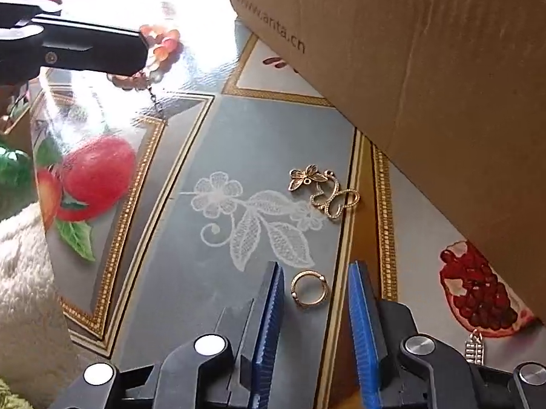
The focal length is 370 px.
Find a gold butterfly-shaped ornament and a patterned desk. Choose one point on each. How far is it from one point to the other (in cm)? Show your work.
Gold butterfly-shaped ornament: at (325, 190), depth ≈ 15.0 cm
Patterned desk: at (189, 151), depth ≈ 16.1 cm
Offset in the image plane ≈ 6.4 cm
Depth offset = 16.1 − 15.0 = 1.1 cm
Total distance = √(offset in the image plane² + depth offset²) = √(6.4² + 1.1²) = 6.5 cm
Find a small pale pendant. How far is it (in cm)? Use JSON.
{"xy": [474, 348], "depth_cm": 11.3}
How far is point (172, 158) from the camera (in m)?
0.159
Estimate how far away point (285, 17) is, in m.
0.168
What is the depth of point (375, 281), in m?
0.129
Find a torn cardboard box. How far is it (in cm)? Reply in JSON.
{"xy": [491, 78], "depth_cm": 8.8}
